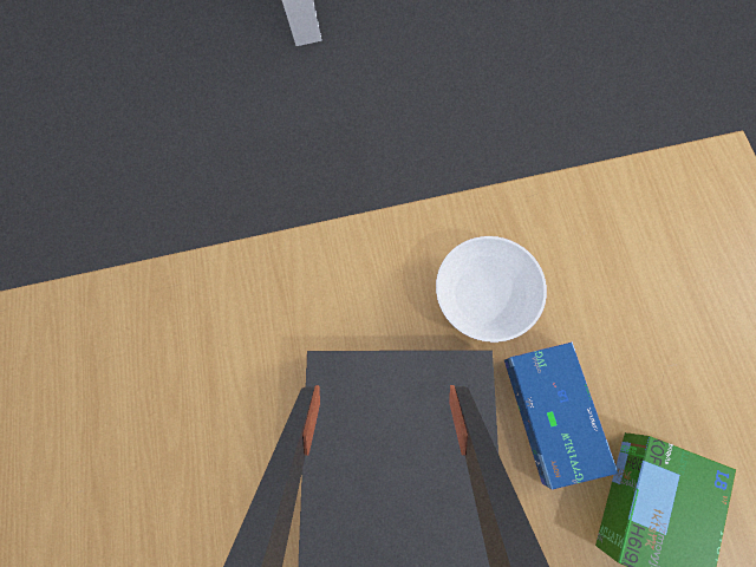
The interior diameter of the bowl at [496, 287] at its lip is 8.2 cm.
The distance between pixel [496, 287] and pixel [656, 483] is 17.5 cm.
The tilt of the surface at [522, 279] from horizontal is 47 degrees.
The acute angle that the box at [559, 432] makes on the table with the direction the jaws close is 77 degrees.
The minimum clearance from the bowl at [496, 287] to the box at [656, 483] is 10.6 cm.
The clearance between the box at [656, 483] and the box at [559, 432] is 0.8 cm.
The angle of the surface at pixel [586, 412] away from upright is 90 degrees.
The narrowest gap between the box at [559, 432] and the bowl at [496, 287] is 1.3 cm.
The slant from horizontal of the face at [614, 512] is 90 degrees.
